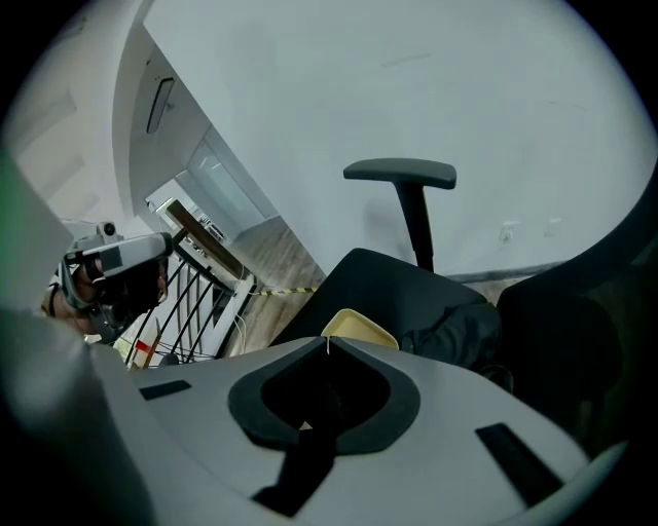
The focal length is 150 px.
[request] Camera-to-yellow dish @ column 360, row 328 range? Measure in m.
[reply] 0.375
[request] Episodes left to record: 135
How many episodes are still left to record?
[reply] 135 episodes
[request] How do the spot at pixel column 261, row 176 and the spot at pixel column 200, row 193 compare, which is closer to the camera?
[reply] spot at pixel column 261, row 176
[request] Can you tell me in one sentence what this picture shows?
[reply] A tilted fisheye view of a room with a black office chair by a pale wall, a yellow tray near it, a hand holding a device on the left, and a stair railing behind.
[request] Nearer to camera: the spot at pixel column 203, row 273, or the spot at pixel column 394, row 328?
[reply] spot at pixel column 394, row 328
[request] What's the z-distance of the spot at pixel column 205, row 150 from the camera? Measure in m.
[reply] 2.409
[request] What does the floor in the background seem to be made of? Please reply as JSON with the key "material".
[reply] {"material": "wood or wood-look flooring"}
